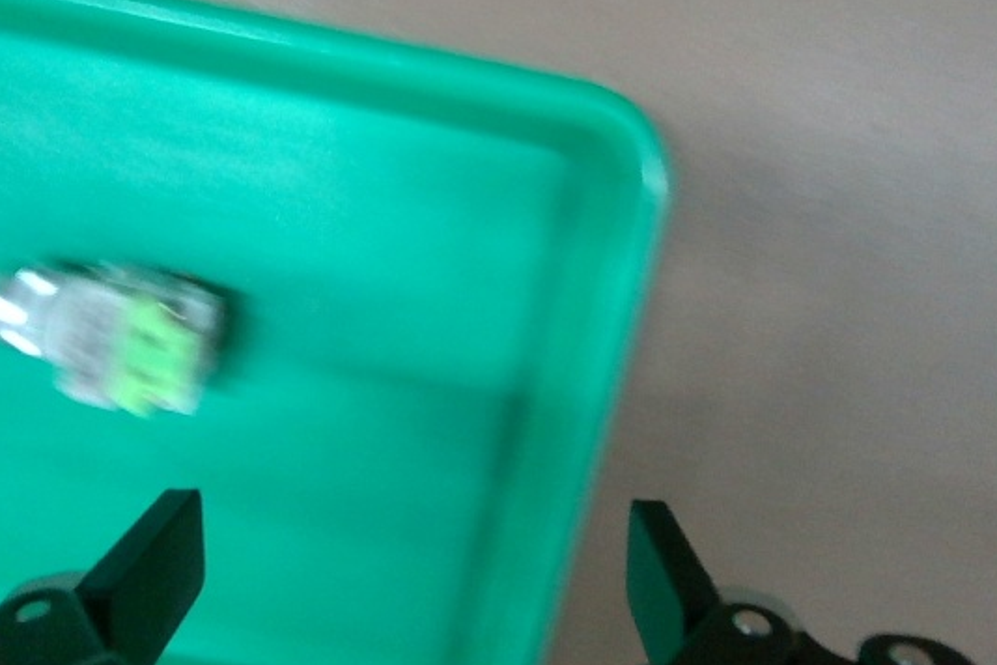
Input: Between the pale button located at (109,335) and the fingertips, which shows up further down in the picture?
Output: In the picture, the fingertips appear further down.
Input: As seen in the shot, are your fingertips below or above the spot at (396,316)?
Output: The fingertips appear below the spot at (396,316) in the shot.
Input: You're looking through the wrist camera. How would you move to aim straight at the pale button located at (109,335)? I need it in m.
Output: Adjust 0.091 metres left and 0.038 metres up.
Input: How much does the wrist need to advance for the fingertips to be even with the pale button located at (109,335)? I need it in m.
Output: Looks like 0.046 metres.
